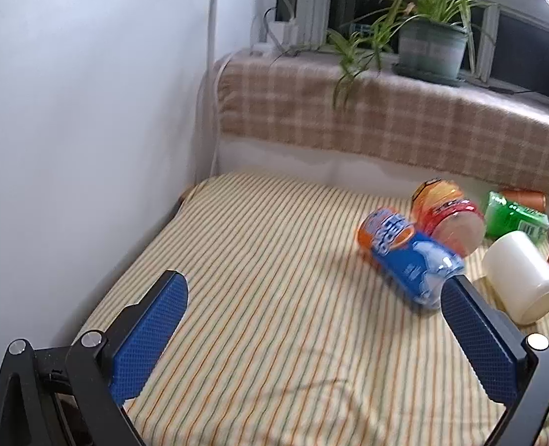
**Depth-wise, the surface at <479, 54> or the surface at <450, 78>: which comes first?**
The nearer one is the surface at <450, 78>.

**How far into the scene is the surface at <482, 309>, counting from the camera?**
Close to 75 millimetres.

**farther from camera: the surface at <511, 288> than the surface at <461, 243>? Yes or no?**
no

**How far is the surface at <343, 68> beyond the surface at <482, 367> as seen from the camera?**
The gap is 316 millimetres.

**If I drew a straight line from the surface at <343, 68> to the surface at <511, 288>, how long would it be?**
It's about 363 millimetres.

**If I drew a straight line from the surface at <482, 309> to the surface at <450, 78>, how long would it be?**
They're about 539 millimetres apart.

